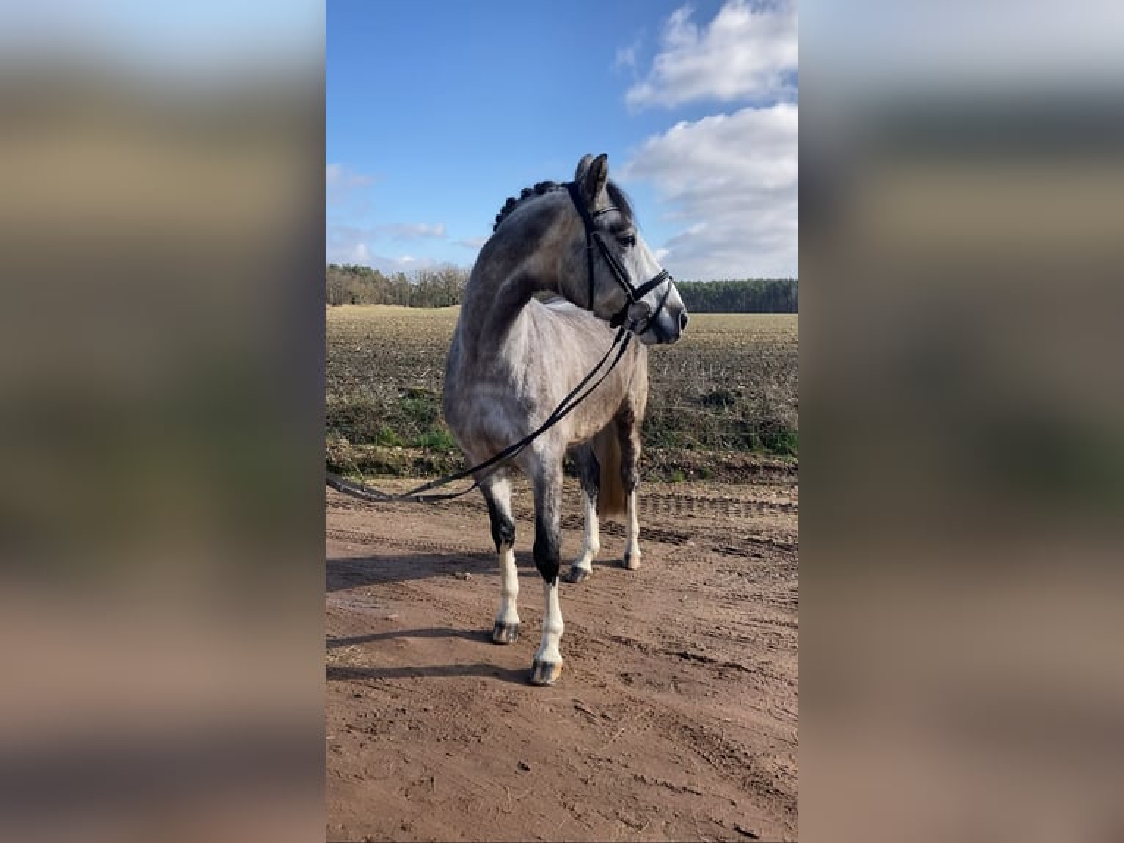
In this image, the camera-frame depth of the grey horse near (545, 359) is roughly 115.5 in.
